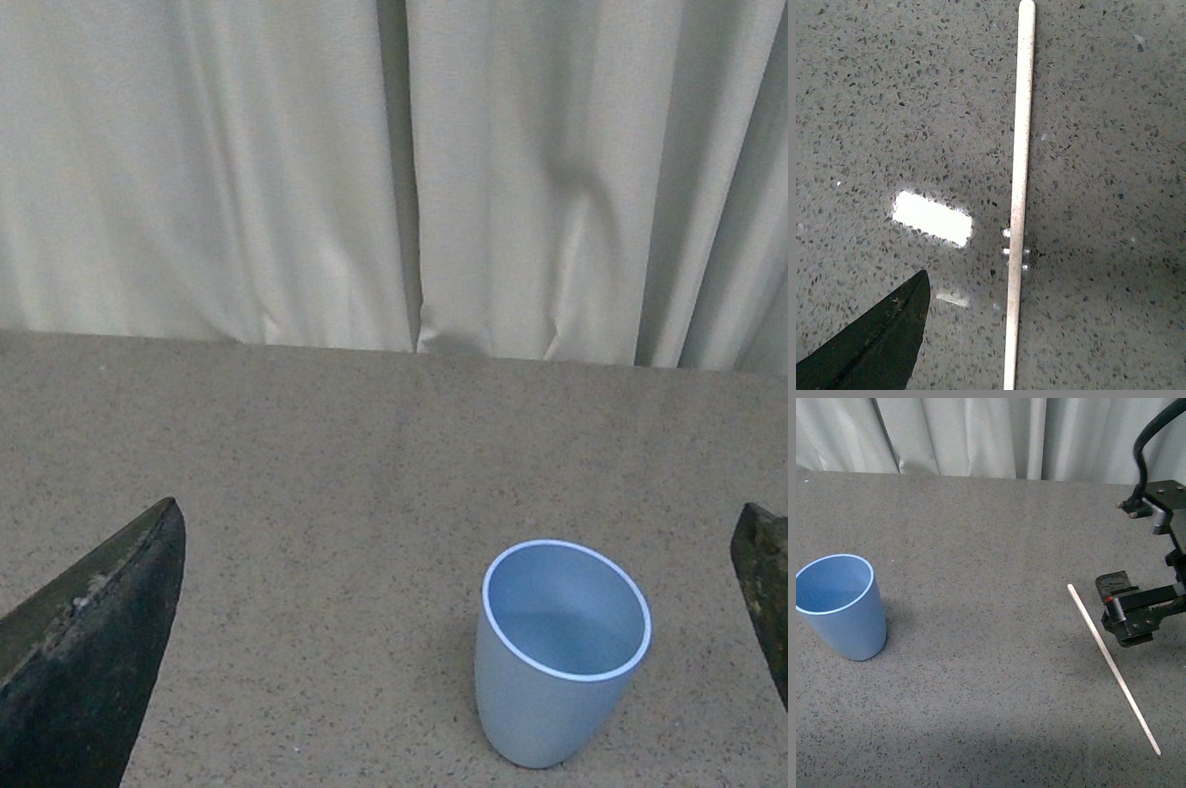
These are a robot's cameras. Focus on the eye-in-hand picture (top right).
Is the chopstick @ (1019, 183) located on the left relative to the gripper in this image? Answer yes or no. Yes.
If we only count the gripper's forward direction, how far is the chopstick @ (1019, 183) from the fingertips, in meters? 0.064
